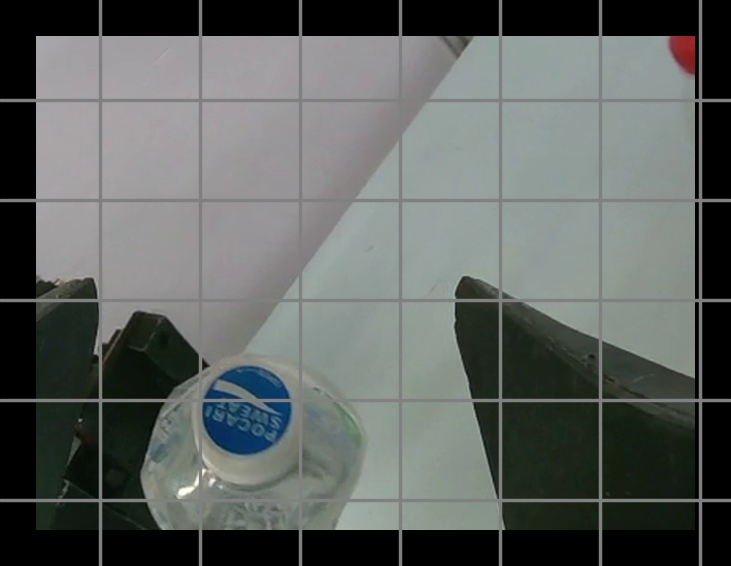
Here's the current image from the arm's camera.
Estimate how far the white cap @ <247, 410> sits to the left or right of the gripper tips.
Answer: It's 0.008 metres to the left.
